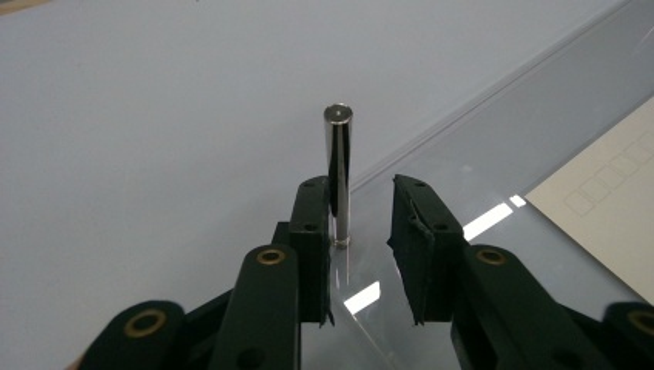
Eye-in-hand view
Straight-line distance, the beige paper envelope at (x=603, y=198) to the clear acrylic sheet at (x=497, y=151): 4.3 cm.
